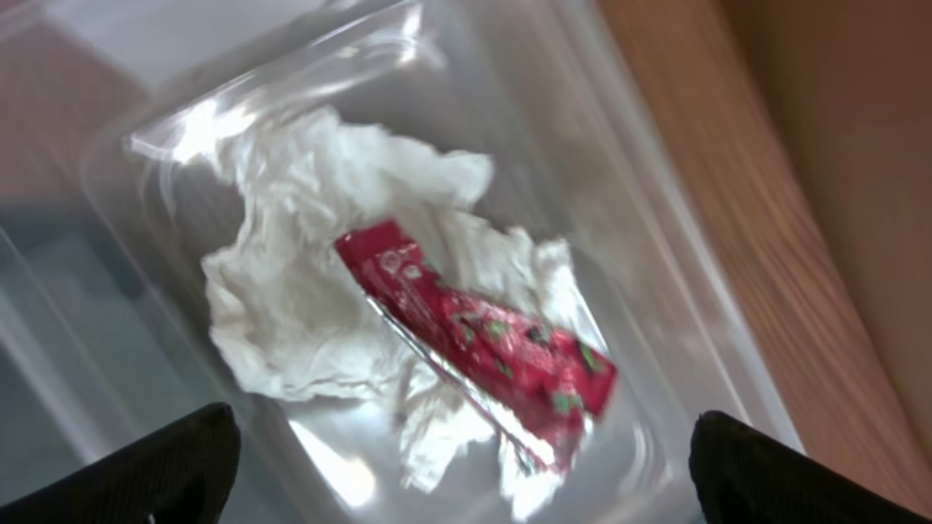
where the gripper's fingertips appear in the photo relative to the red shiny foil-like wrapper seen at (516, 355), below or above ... below
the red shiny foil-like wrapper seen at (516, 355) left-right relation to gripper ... right
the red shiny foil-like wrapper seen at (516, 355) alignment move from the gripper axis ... right: 2.2 centimeters; down: 5.6 centimeters
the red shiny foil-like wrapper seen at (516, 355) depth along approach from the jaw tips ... 9.9 centimeters
